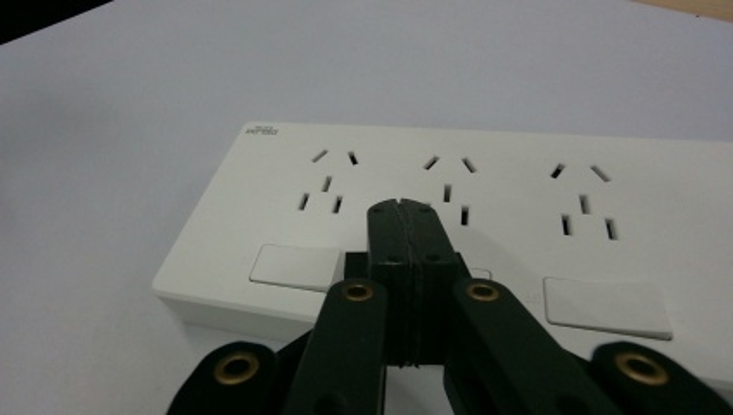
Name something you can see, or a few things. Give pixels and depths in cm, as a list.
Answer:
- strip [510,185]: 12.9 cm

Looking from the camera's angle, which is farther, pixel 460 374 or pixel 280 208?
pixel 280 208

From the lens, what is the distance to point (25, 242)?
17.3 centimetres

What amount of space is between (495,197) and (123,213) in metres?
0.167

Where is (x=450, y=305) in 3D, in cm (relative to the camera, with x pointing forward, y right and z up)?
(7.2, 1.6, -1.9)

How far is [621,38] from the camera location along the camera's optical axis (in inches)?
8.54

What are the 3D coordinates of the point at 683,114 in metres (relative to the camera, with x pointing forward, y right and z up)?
(0.173, 0.148, 0.043)

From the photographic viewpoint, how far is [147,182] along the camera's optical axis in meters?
0.189

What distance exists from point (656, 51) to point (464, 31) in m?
0.106

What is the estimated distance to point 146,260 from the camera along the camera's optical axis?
15.9 cm

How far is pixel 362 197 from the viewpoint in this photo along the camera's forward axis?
5.26 inches

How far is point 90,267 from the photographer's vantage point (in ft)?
0.524

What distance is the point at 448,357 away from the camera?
0.075 meters

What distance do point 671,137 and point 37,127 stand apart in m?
0.348

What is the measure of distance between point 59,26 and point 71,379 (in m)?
0.335

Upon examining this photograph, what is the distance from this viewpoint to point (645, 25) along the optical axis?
222mm

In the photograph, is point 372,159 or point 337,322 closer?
point 337,322
